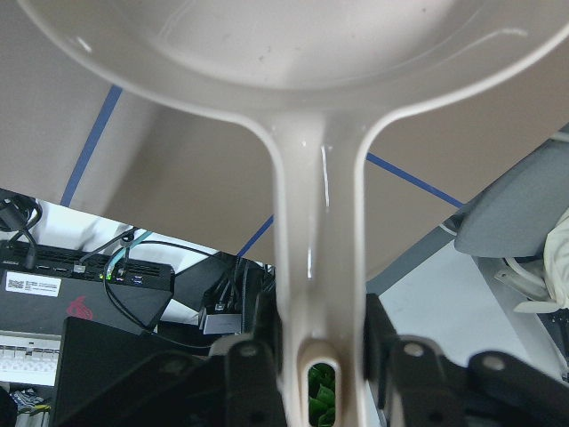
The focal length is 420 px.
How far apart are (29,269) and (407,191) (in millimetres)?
548

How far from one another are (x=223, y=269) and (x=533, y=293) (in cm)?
117.2

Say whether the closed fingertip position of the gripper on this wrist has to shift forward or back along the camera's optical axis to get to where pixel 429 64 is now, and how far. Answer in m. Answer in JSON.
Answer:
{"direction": "forward", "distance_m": 0.025}

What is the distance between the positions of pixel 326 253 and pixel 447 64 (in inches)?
3.91

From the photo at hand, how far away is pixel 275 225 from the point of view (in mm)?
151

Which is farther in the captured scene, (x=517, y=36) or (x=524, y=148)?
(x=524, y=148)

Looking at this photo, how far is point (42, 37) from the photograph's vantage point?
351 millimetres

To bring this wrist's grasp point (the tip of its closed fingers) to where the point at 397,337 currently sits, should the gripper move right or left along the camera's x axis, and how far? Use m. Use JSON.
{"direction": "right", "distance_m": 0.019}

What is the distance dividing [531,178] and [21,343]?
1235mm

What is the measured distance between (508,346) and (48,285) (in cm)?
151.9

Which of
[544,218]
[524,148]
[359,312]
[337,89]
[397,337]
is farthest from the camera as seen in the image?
[544,218]

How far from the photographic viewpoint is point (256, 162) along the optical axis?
1.606ft

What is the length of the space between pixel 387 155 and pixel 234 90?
0.364m

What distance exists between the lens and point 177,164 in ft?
1.549

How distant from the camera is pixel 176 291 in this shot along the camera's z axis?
76.8cm

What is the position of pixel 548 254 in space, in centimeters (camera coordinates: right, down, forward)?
(79.9, 13.1, 128.7)

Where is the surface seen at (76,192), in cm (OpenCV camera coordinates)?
(-24.6, -2.3, 47.6)

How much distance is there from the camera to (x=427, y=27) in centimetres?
18.5

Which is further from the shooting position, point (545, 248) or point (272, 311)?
point (545, 248)

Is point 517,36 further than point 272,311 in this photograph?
Yes

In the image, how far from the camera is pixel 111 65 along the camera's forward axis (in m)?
0.152

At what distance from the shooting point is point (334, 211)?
15.3cm

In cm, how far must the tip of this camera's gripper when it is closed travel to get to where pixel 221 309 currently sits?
63.2

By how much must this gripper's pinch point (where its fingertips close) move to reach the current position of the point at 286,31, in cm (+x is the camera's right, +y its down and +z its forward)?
(-1.4, -12.1, 2.9)

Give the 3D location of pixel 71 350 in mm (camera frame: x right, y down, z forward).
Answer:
(-267, 168, 503)

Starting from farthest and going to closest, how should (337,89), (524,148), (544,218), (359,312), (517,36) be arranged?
(544,218) → (524,148) → (337,89) → (517,36) → (359,312)

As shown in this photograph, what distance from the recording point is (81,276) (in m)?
0.629
